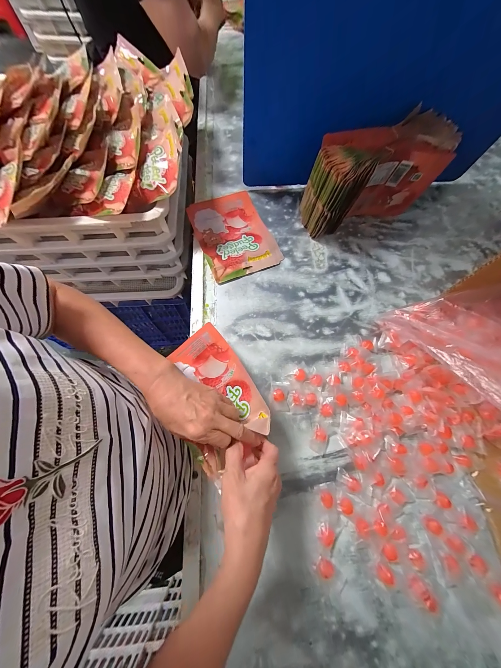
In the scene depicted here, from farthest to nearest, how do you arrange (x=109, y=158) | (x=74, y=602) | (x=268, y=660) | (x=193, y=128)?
1. (x=193, y=128)
2. (x=109, y=158)
3. (x=268, y=660)
4. (x=74, y=602)

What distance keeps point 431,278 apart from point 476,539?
0.48m

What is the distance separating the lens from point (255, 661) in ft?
0.97

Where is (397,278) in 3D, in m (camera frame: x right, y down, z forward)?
(0.338, -0.129, 0.511)

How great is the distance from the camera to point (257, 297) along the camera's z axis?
482mm

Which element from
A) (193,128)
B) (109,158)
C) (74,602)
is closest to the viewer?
(74,602)

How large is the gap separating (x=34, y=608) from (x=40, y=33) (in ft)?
6.03

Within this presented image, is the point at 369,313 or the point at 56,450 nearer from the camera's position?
the point at 56,450

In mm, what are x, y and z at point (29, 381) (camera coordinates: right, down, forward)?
(-181, 39, 182)

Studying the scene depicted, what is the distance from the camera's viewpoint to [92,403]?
21.7cm

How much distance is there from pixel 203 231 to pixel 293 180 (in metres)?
0.28

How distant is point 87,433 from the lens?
0.21m

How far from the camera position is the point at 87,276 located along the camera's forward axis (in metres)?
0.60

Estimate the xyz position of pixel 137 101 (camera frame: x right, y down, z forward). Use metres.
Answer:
(-0.263, -0.539, 0.515)

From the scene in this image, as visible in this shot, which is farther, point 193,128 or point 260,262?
point 193,128

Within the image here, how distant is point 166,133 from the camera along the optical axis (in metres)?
0.45

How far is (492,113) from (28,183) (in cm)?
95.4

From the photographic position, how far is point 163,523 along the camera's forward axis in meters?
0.31

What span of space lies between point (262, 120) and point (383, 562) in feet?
2.71

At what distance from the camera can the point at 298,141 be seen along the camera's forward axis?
514mm

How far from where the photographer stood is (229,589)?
210mm

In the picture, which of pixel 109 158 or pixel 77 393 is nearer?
pixel 77 393

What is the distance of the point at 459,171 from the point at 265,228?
548 mm
